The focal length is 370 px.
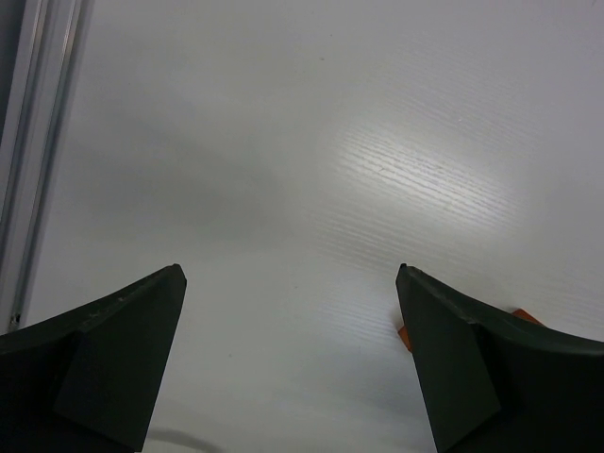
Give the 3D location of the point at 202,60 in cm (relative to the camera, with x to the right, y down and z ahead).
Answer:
(-7.4, -11.9, 26.4)

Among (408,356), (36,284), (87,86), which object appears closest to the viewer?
(87,86)

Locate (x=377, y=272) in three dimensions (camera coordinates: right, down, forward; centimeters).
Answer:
(6.2, 3.9, 31.8)

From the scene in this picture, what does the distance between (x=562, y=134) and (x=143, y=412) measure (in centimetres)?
34.6

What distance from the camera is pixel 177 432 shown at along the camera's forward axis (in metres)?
0.343

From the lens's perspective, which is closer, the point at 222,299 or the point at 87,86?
the point at 87,86

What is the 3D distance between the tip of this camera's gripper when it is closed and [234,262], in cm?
16.4

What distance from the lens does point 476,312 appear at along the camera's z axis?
92 mm

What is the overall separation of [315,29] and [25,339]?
0.259 m

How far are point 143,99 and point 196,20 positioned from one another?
6.7cm

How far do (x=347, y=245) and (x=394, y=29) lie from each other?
168 millimetres

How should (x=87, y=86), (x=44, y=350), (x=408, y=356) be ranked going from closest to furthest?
(x=44, y=350)
(x=87, y=86)
(x=408, y=356)

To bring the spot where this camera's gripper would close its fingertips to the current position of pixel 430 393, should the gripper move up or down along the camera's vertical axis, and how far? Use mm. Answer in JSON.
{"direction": "down", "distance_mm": 31}

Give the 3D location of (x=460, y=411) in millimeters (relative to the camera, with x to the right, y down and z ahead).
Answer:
(38, 45, 89)

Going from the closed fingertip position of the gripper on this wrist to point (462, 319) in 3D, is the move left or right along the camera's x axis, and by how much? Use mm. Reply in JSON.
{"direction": "right", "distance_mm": 44}

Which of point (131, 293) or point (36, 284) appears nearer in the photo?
point (131, 293)

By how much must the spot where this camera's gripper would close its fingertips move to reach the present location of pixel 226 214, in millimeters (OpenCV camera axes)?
(-56, -28, 145)

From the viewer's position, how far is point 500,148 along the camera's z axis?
298 mm

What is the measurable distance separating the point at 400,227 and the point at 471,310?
220 millimetres

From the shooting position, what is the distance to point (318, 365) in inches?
13.26

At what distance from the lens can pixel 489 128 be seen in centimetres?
29.3

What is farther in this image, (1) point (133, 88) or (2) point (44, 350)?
(1) point (133, 88)

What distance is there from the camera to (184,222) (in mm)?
293

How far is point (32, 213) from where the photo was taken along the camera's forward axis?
0.290m

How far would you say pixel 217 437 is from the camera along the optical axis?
1.141 feet

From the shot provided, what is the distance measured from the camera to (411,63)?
0.904 ft
